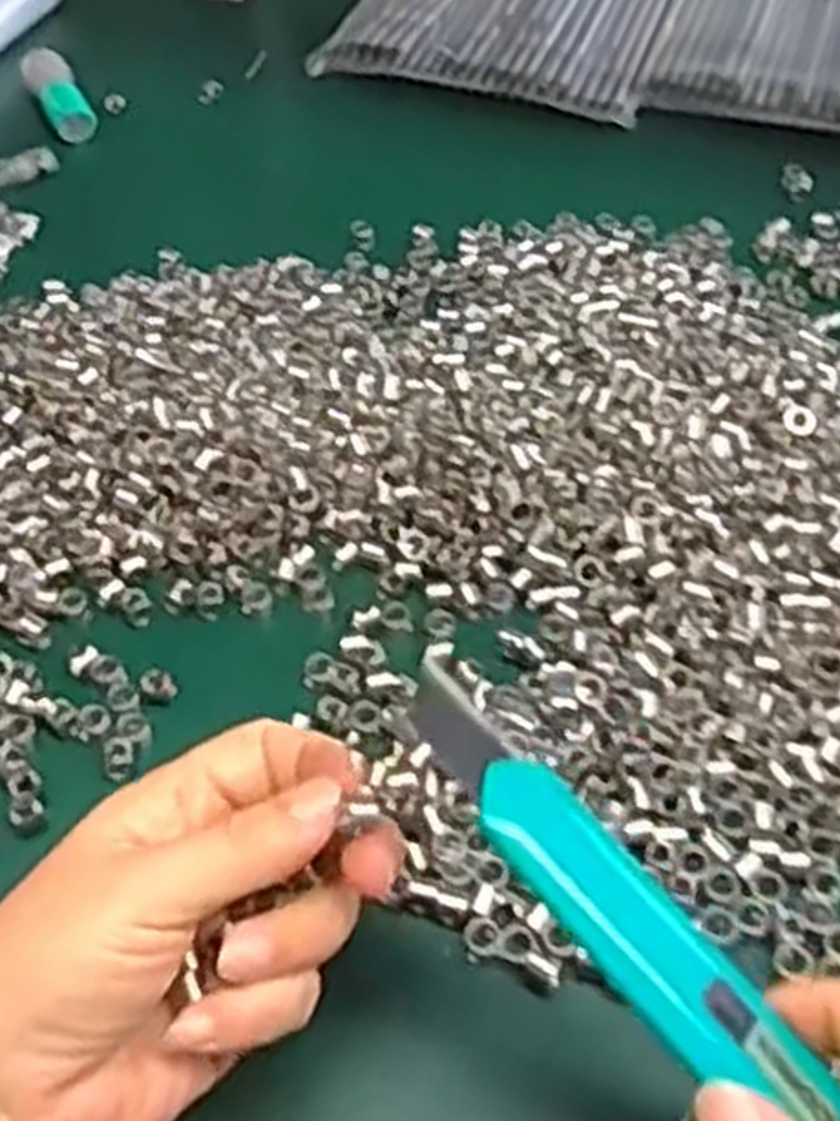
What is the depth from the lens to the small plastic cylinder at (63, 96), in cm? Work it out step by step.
Opposite edges: (31, 49), (86, 142)
Real size parallel to the image plane ≈ 5.8 cm
Apparent size = sqrt((86 - 31)^2 + (142 - 49)^2) = 108 px
Focal length ≈ 1320 px
Distance from the camera = focal length * real size / apparent size = 1320 * 5.8 / 108 = 70.9 cm
